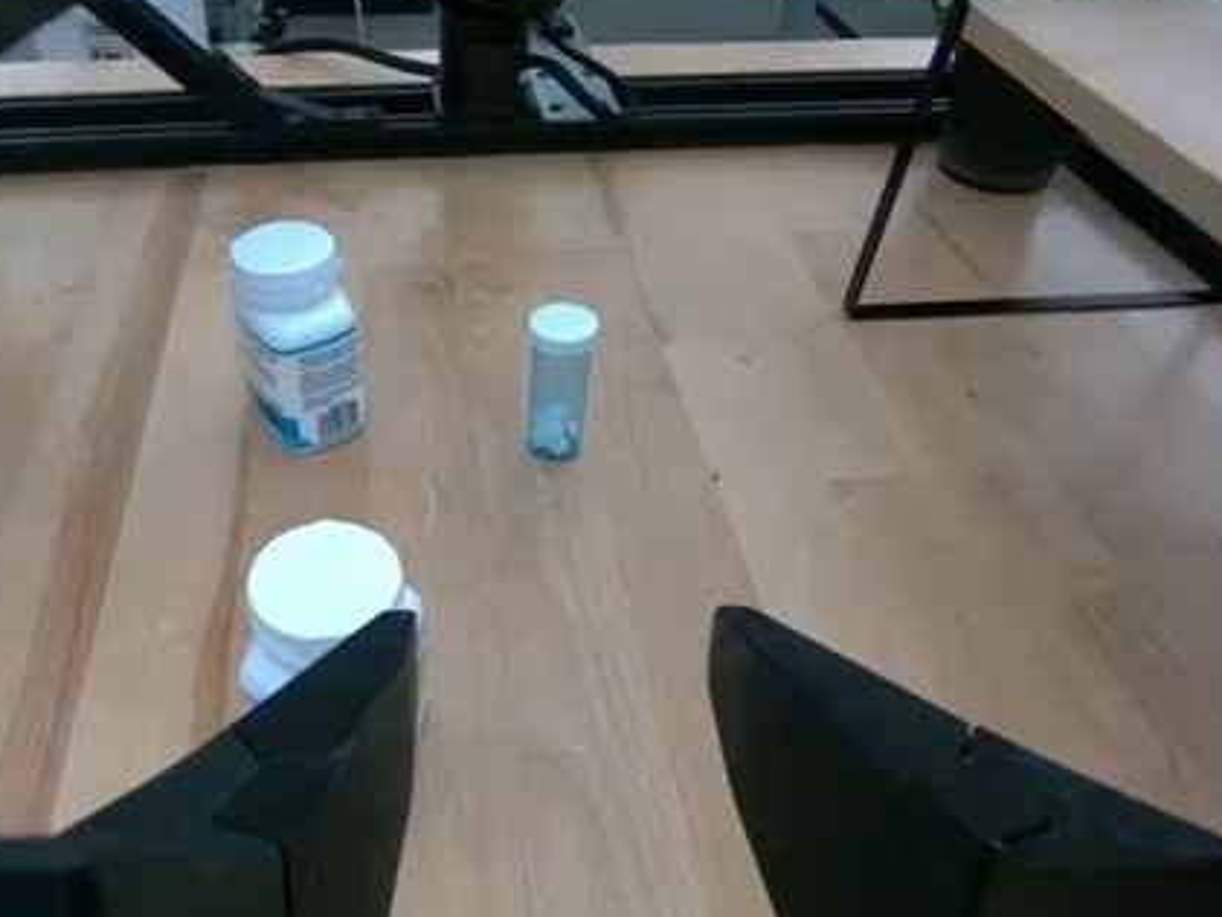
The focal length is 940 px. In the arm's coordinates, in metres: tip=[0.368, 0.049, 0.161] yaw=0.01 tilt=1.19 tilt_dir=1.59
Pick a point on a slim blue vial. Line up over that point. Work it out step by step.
Slim blue vial: pixel (561, 378)
Where the gripper would land: below the image
Offset right in the image ~ 0.020 m
Offset up in the image ~ 0.229 m
Image right, in the arm's axes = (cos(yaw), sin(yaw)) = (cos(0.01), sin(0.01)) = (1.000, 0.010)
Image up, in the arm's axes = (-sin(yaw), cos(yaw)) = (-0.010, 1.000)
Move = offset right * image right + offset up * image up = 0.020 * (1.000, 0.010) + 0.229 * (-0.010, 1.000) = (0.018, 0.229) m
Goal = tip + move = (0.368, 0.049) + (0.018, 0.229) = (0.386, 0.278) m
Length of the move = sqrt(0.018**2 + 0.229**2) = 0.230 m
Lined up to begin with (within 0.02 m)? 0.230 >= 0.02, so no
